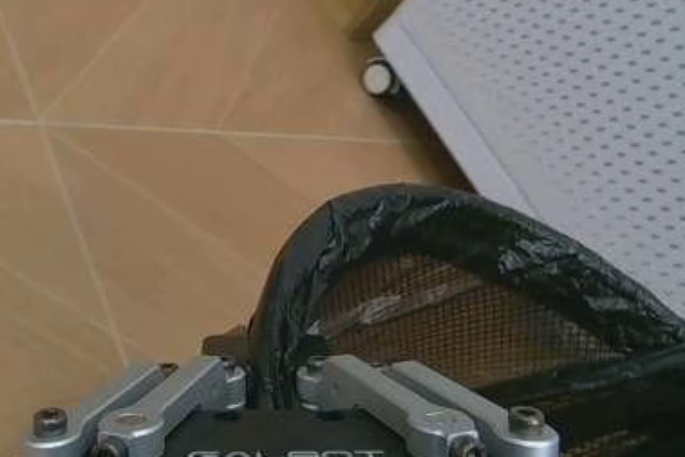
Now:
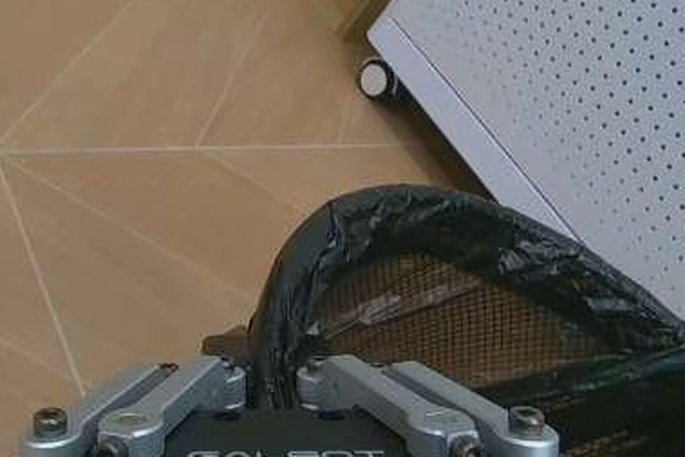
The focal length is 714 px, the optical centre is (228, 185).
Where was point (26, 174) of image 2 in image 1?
[69, 146]
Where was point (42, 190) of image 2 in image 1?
[83, 162]
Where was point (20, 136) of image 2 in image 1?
[63, 110]
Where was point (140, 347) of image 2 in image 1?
[169, 310]
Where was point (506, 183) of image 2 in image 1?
[496, 182]
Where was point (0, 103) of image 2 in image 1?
[45, 78]
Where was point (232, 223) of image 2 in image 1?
[249, 203]
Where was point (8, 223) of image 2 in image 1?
[54, 189]
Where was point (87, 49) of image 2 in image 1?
[121, 32]
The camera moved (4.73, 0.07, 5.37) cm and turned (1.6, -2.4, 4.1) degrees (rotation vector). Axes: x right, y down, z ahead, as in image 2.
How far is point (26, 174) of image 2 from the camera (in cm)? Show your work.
Same point in image 1: (69, 146)
Lens distortion: small
With the camera's turn undone = (69, 146) rotated by (-1.6, 2.4, -4.1) degrees = (99, 176)
Parallax in x = 99 - 26 = 73 px
Pixels from centre = 99 - 228 = -129 px
Depth = (focal length * move right - pixels from centre * move ahead) / parallax = (714 * 4.73 - (-129) * 5.37) / 73 = (3377.22 - (-692.73)) / 73 = 4069.95 / 73 = 55.8 cm
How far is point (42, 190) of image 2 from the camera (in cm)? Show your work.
Same point in image 1: (83, 162)
Lens distortion: small
With the camera's turn undone = (83, 162) rotated by (-1.6, 2.4, -4.1) degrees = (113, 191)
Parallax in x = 113 - 42 = 71 px
Pixels from centre = 113 - 228 = -115 px
Depth = (focal length * move right - pixels from centre * move ahead) / parallax = (714 * 4.73 - (-115) * 5.37) / 71 = (3377.22 - (-617.55)) / 71 = 3994.77 / 71 = 56.3 cm
